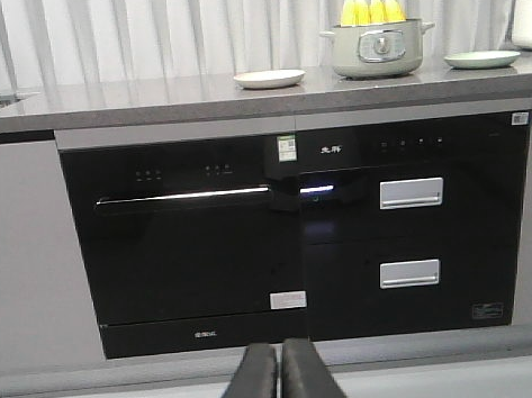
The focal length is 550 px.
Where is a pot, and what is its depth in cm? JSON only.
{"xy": [375, 50], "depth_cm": 139.0}
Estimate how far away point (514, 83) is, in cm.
133.0
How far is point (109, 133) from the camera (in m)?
1.35
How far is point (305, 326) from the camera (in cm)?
159.3
